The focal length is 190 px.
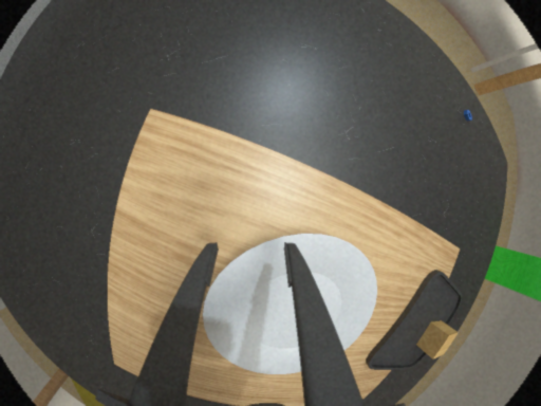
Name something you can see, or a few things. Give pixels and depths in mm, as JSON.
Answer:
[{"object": "tray", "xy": [416, 325], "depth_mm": 211}, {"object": "cube", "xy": [434, 337], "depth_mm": 192}, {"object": "plate", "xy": [265, 305], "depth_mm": 169}]

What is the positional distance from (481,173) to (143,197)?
0.555 m

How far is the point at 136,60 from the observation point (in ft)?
0.442

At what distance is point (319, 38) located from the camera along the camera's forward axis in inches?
6.27

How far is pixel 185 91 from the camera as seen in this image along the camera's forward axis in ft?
0.485

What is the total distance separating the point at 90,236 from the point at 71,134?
0.407ft

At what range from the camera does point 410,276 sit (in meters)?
0.198

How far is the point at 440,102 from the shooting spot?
7.46 inches

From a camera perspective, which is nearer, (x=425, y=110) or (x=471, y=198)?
(x=425, y=110)

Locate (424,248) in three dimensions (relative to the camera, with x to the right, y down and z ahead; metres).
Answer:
(0.209, 0.062, 0.198)

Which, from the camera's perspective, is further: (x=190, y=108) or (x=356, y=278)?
(x=356, y=278)

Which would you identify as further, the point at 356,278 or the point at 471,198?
the point at 471,198

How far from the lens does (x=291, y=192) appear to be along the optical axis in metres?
0.167

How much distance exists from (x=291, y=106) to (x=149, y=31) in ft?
0.669

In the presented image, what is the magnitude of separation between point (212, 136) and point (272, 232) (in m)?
0.098

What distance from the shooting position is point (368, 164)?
17.7 centimetres

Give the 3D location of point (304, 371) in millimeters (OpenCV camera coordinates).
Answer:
(13, 64, 53)

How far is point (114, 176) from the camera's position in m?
0.144
